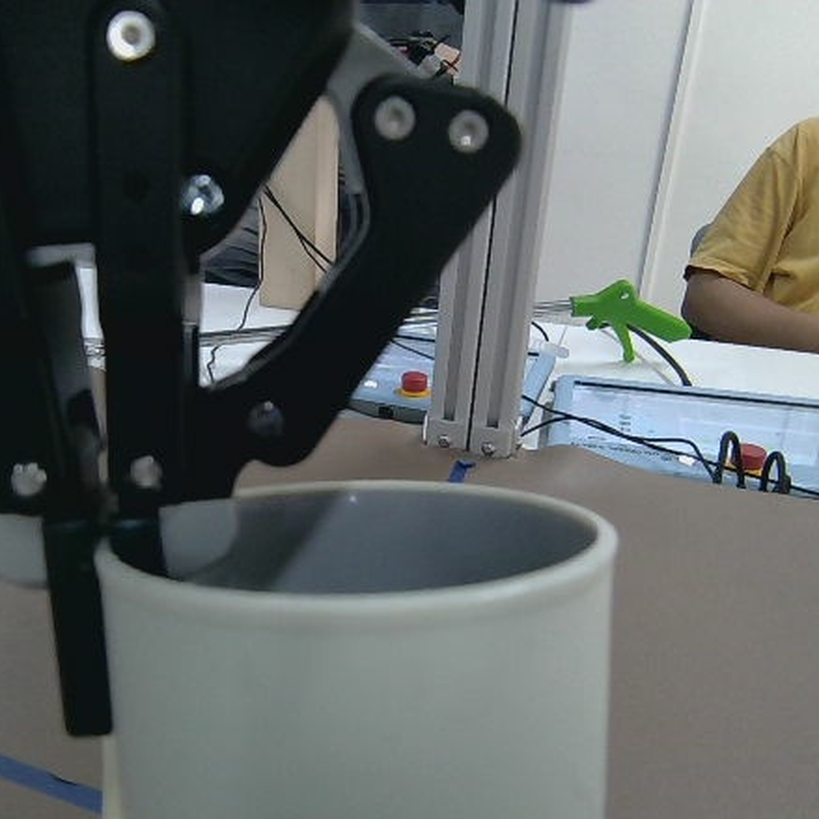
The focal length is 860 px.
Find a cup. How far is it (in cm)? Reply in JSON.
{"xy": [360, 709], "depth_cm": 10.2}
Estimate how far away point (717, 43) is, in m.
2.095
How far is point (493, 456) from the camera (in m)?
0.633
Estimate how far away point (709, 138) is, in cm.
217.7
